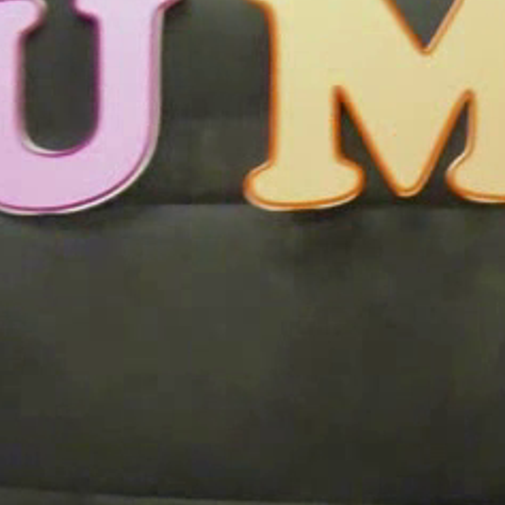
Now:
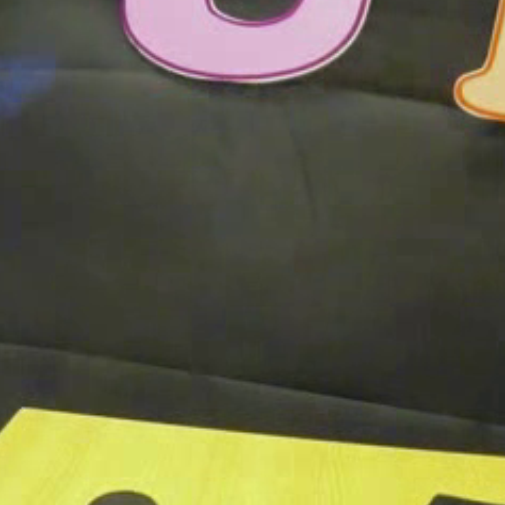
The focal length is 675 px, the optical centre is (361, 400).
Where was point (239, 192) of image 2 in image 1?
[75, 316]
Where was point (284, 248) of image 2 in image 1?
[124, 362]
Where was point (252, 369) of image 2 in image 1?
[121, 479]
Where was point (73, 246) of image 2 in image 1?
out of view
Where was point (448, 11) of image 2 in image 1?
[233, 108]
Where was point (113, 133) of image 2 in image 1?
out of view
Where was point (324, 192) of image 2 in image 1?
[149, 305]
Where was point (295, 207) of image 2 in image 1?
[125, 323]
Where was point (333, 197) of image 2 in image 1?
[157, 308]
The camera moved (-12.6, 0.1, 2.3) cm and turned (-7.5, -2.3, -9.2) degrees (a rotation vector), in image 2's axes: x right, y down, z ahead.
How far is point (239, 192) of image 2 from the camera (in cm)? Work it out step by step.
In image 1: (75, 316)
Lens distortion: too large to triangulate
Depth ~ 61.2 cm
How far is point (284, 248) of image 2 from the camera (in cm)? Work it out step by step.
In image 1: (124, 362)
Lens distortion: too large to triangulate
Depth ~ 63.5 cm
